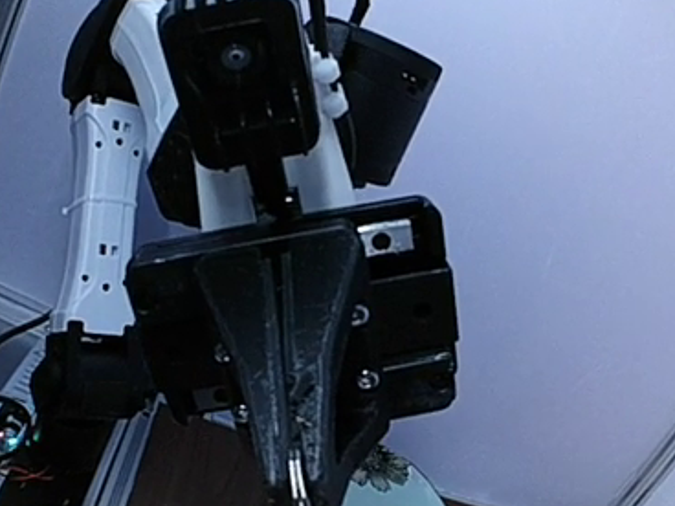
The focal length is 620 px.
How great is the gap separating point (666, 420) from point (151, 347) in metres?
0.844

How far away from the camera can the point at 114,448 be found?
1.831ft

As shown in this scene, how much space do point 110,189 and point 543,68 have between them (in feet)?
1.463

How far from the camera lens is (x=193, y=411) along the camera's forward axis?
0.672ft

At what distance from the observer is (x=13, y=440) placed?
1.640 ft

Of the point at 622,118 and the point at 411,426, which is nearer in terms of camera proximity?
the point at 622,118

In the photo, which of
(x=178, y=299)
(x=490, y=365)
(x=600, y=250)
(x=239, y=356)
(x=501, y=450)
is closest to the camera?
(x=239, y=356)

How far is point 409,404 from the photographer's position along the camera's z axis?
195 mm

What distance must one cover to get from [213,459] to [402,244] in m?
0.497

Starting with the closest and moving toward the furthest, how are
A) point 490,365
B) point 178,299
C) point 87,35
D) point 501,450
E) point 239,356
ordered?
point 239,356, point 178,299, point 87,35, point 490,365, point 501,450

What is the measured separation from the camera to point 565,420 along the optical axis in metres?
0.787

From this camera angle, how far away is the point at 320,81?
172mm

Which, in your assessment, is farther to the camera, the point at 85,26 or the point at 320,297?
the point at 85,26

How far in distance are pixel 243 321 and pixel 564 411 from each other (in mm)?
737

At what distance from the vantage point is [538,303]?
0.719 meters

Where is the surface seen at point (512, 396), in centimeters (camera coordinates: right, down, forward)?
(22.5, 18.5, 76.6)

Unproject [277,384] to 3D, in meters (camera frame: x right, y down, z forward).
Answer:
(-0.013, 0.029, 0.135)

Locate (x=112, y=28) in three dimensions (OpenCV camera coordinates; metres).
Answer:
(-0.177, -0.176, 0.447)

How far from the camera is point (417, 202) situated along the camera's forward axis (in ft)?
0.638

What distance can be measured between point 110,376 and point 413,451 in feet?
1.538

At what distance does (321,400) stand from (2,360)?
1.899 feet

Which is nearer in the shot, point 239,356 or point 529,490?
point 239,356

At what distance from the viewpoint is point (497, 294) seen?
0.711 meters
